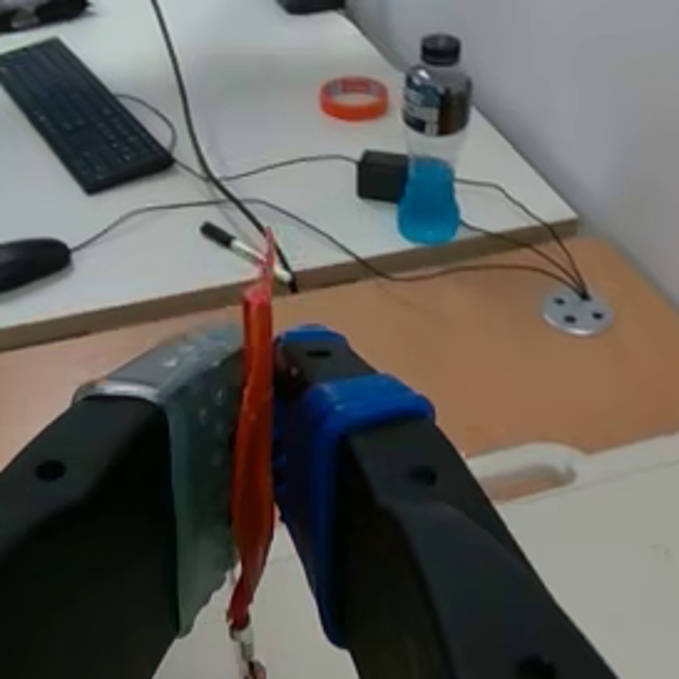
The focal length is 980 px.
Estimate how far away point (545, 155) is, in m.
1.20
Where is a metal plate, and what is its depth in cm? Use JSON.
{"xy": [585, 319], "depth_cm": 99.8}
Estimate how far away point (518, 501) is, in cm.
52.2
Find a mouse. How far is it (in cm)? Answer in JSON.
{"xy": [6, 269], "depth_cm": 99.0}
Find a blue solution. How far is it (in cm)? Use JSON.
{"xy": [431, 220], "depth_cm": 107.8}
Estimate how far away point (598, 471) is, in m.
0.54
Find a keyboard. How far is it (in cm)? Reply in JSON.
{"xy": [88, 128], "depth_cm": 122.9}
